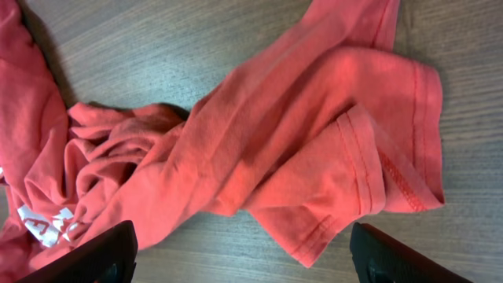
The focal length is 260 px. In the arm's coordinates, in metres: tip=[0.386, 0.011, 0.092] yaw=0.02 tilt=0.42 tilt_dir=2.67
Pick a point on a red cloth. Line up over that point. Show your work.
Red cloth: pixel (304, 146)
Going straight down, the gripper lands at: (287, 178)
Gap right in the image: about 0.007 m
Gap up in the image: about 0.019 m
Image right, in the arm's axes = (cos(yaw), sin(yaw)) = (cos(0.02), sin(0.02)) = (1.000, 0.020)
Image up, in the arm's axes = (-sin(yaw), cos(yaw)) = (-0.020, 1.000)
Move = gap right * image right + gap up * image up = 0.007 * (1.000, 0.020) + 0.019 * (-0.020, 1.000) = (0.007, 0.019) m
Goal = tip + move = (0.386, 0.011) + (0.007, 0.019) = (0.393, 0.030) m
Distance to move = sqrt(0.007^2 + 0.019^2) = 0.02025 m
Lined up before moving (within 0.02 m)? 0.02025 >= 0.02, so no
